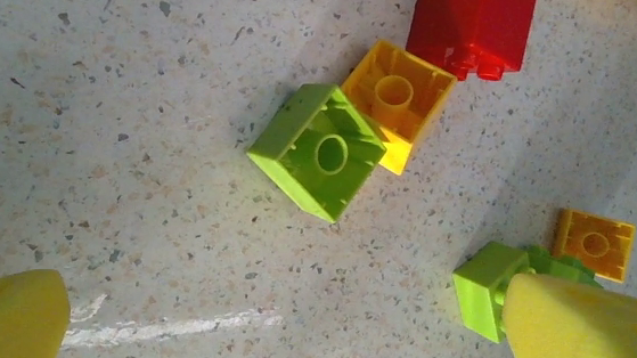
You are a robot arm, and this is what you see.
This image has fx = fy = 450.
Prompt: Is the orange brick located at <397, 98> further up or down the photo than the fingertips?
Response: In the photo, the orange brick located at <397, 98> appears further up.

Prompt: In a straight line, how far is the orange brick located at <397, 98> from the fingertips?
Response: Estimated at 8.9 centimetres.

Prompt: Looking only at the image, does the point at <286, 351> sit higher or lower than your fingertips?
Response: In the image, the point at <286, 351> appears lower than the fingertips.

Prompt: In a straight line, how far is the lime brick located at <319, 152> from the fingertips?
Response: Estimated at 5.9 centimetres.

